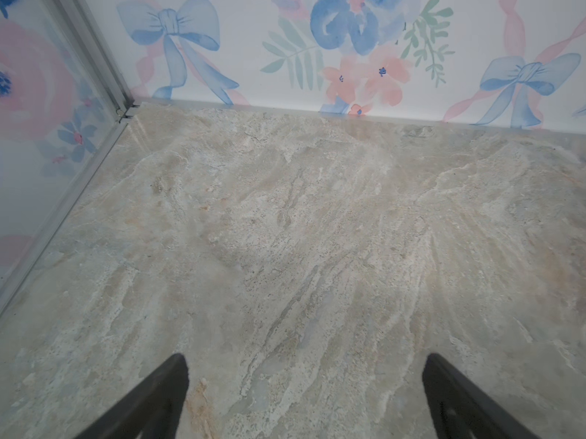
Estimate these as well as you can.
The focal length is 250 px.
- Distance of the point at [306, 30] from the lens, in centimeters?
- 37.5 cm, roughly.
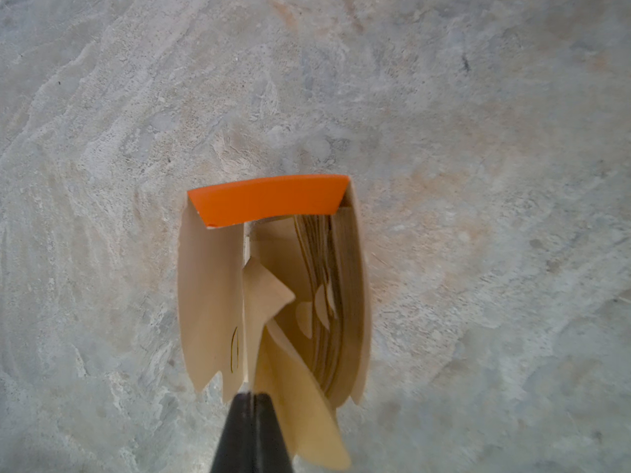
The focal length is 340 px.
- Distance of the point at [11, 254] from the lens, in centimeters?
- 24.3 cm, roughly.
